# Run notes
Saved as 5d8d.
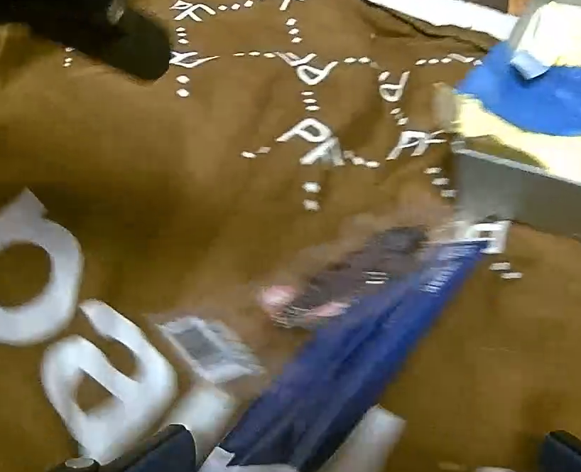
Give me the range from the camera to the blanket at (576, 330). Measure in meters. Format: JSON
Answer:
{"answer_m": 0.178}
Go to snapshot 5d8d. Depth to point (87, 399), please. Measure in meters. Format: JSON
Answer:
{"answer_m": 0.153}
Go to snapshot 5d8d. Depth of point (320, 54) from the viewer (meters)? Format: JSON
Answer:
{"answer_m": 0.317}
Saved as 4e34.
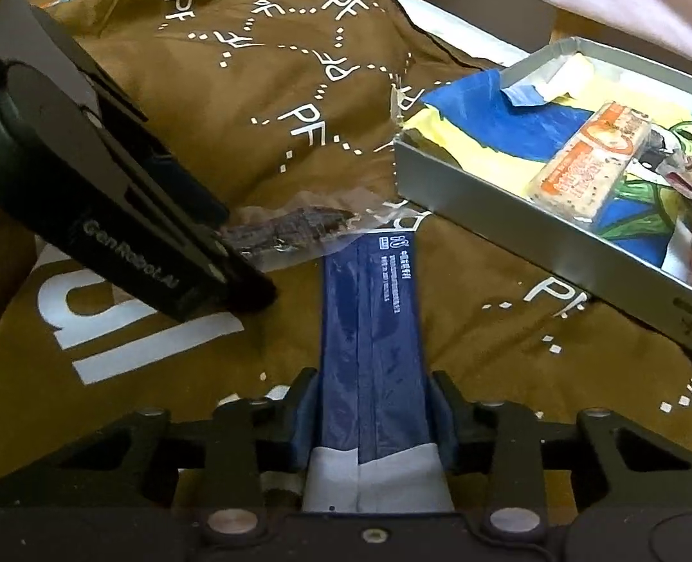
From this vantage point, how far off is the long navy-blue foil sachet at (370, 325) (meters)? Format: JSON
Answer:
{"answer_m": 0.157}
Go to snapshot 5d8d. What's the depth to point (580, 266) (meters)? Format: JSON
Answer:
{"answer_m": 0.201}
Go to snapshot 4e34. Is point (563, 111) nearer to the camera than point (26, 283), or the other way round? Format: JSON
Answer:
{"answer": "point (26, 283)"}
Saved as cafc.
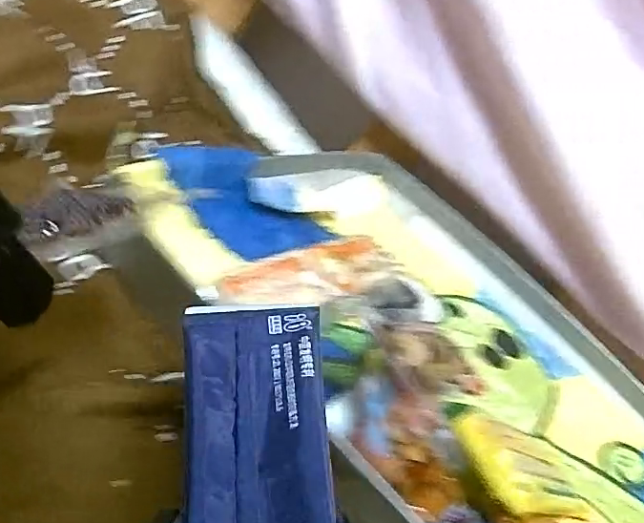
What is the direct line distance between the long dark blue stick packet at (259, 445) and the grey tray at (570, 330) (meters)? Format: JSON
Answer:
{"answer_m": 0.347}
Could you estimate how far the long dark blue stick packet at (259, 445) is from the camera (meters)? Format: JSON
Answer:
{"answer_m": 0.150}
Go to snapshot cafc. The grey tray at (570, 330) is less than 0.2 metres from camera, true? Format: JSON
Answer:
{"answer": false}
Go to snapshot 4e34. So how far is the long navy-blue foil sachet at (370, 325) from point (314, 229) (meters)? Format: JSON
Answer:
{"answer_m": 0.077}
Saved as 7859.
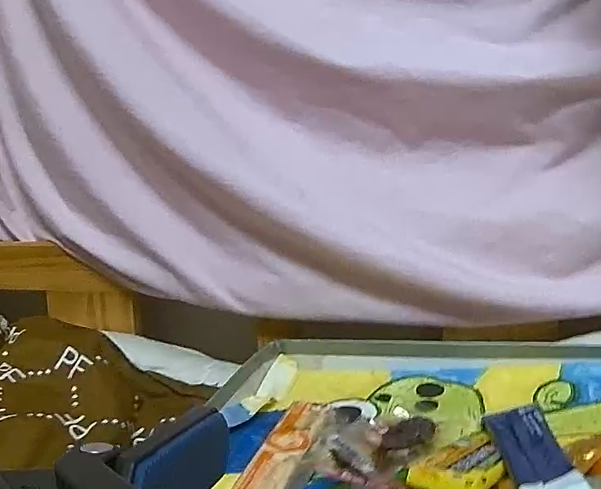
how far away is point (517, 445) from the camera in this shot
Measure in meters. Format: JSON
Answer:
{"answer_m": 0.362}
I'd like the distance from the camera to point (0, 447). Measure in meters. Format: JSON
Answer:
{"answer_m": 0.421}
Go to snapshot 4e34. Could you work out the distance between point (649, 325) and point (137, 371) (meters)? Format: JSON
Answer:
{"answer_m": 0.205}
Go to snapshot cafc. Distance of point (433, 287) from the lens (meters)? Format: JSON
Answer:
{"answer_m": 0.456}
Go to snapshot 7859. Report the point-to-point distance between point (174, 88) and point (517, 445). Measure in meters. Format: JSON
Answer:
{"answer_m": 0.459}
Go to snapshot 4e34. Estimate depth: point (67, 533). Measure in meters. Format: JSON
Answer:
{"answer_m": 0.049}
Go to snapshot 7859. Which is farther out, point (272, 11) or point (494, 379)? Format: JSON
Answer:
{"answer": "point (272, 11)"}
